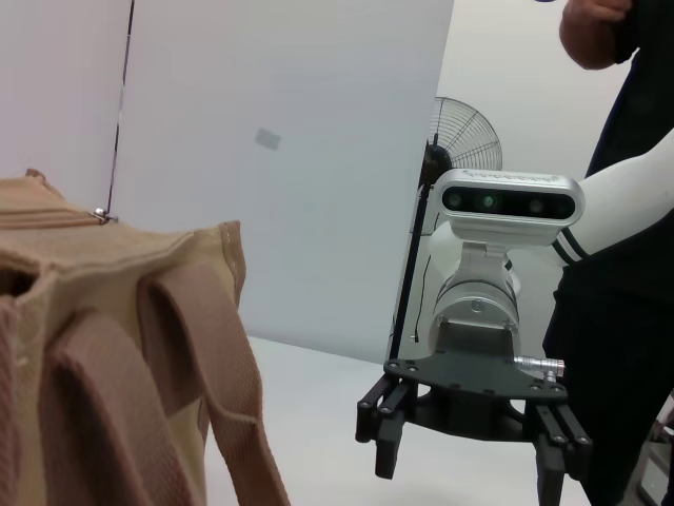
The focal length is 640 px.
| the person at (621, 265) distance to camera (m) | 1.05 |
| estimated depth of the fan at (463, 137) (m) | 2.47 |
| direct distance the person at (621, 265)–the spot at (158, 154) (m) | 0.75 |
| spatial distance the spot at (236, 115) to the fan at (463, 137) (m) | 1.75 |
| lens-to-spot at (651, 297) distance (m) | 1.02 |
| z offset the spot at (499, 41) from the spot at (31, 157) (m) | 1.61 |
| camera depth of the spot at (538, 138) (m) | 2.37 |
